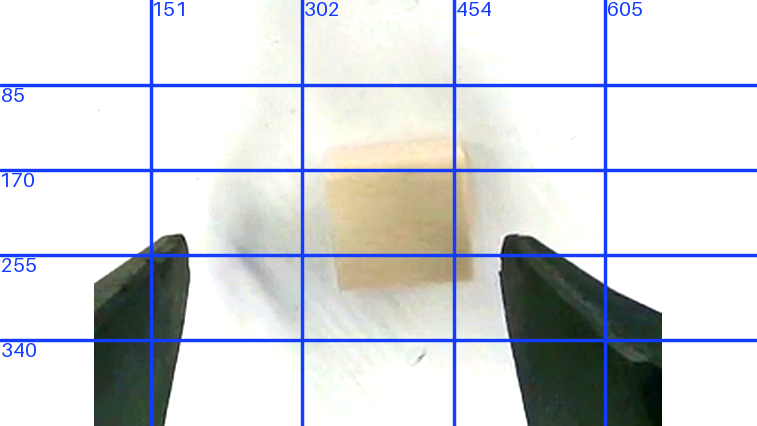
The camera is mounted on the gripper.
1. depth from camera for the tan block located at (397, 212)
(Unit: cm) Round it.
approx. 15 centimetres
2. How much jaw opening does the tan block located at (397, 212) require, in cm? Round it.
approx. 3 centimetres
